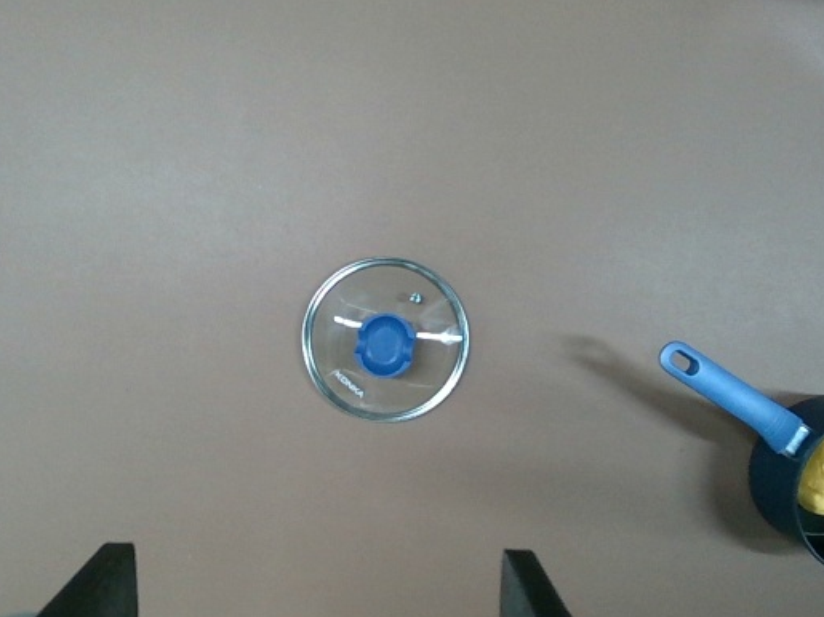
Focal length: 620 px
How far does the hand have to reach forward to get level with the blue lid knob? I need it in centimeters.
The fingertips would come level with the blue lid knob after a forward move of 43.6 cm.
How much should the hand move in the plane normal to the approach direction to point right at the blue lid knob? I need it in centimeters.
For a straight-on approach to the blue lid knob, shift the end effector 3.3 cm right and 2.2 cm up.
